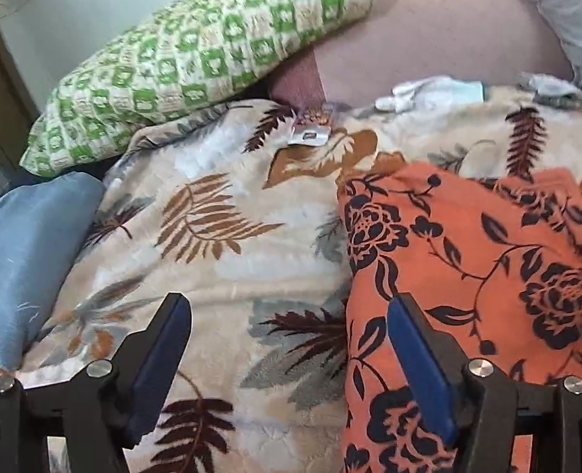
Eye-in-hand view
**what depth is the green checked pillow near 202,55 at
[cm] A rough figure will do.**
45 centimetres.

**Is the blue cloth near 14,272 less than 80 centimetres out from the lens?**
Yes.

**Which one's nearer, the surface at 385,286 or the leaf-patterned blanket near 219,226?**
The surface at 385,286.

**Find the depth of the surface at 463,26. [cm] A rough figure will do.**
44 centimetres.

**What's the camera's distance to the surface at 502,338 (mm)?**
182 millimetres.

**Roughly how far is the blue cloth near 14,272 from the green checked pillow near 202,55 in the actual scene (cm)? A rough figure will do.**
40 centimetres.

